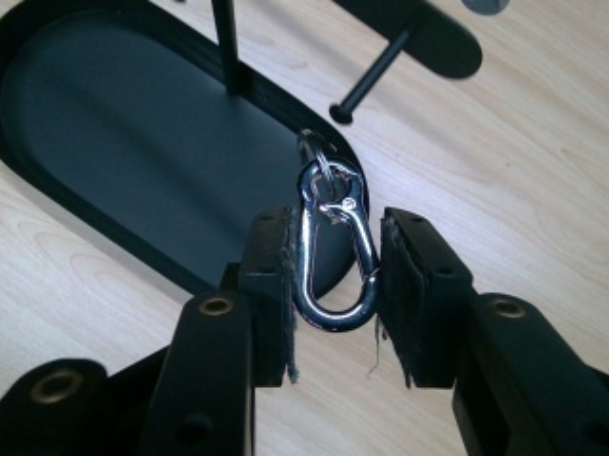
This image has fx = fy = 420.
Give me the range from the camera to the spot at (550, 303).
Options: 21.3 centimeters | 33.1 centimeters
33.1 centimeters
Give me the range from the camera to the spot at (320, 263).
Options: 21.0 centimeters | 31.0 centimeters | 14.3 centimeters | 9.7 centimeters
31.0 centimeters
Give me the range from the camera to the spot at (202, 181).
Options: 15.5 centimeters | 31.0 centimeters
31.0 centimeters
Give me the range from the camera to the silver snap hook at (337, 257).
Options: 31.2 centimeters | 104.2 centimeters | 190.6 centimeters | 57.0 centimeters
31.2 centimeters
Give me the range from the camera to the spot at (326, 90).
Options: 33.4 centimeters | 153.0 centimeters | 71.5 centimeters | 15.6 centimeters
33.4 centimeters
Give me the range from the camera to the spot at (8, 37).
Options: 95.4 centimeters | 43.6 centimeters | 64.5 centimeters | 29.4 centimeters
29.4 centimeters
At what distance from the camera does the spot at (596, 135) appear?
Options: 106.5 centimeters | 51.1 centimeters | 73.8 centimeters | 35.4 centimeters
35.4 centimeters
